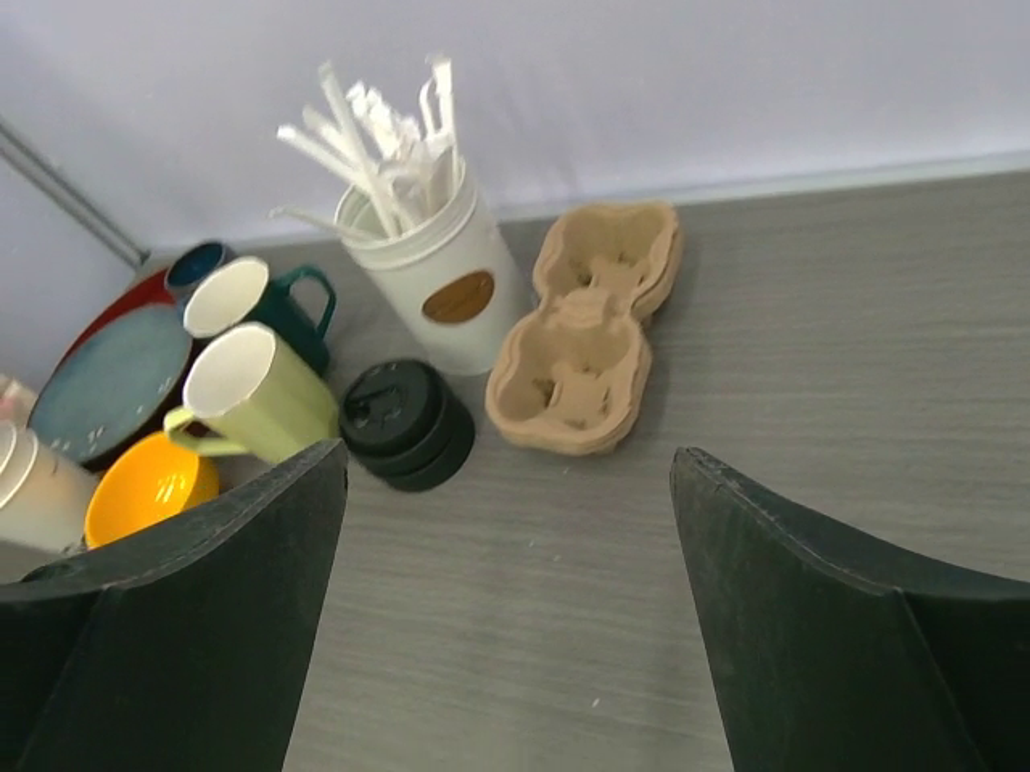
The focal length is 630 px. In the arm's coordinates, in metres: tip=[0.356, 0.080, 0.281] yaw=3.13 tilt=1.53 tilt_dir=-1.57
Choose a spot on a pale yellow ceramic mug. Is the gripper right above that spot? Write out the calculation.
Pale yellow ceramic mug: at (248, 390)
Going straight down, the gripper lands at: (675, 691)
Gap right in the image ≈ -0.258 m
Gap up in the image ≈ 0.195 m
Image right, in the arm's axes = (cos(yaw), sin(yaw)) = (cos(3.13), sin(3.13)) = (-1.000, 0.012)
Image up, in the arm's axes = (-sin(yaw), cos(yaw)) = (-0.012, -1.000)
Move = gap right × image right + gap up × image up = -0.258 × (-1.000, 0.012) + 0.195 × (-0.012, -1.000) = (0.256, -0.198) m
New position = tip + move = (0.356, 0.080) + (0.256, -0.198) = (0.612, -0.118) m
Distance to move = √(0.256² + (-0.198)²) = 0.324 m
Lined up (within 0.02 m)? 0.324 ≥ 0.02, so no
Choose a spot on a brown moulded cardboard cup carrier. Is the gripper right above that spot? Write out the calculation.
Brown moulded cardboard cup carrier: at (573, 362)
Going straight down, the gripper lands at: (675, 691)
Gap right in the image ≈ -0.037 m
Gap up in the image ≈ 0.222 m
Image right, in the arm's axes = (cos(yaw), sin(yaw)) = (cos(3.13), sin(3.13)) = (-1.000, 0.012)
Image up, in the arm's axes = (-sin(yaw), cos(yaw)) = (-0.012, -1.000)
Move = gap right × image right + gap up × image up = -0.037 × (-1.000, 0.012) + 0.222 × (-0.012, -1.000) = (0.034, -0.222) m
New position = tip + move = (0.356, 0.080) + (0.034, -0.222) = (0.390, -0.142) m
Distance to move = √(0.034² + (-0.222)²) = 0.225 m
Lined up (within 0.02 m)? 0.225 ≥ 0.02, so no
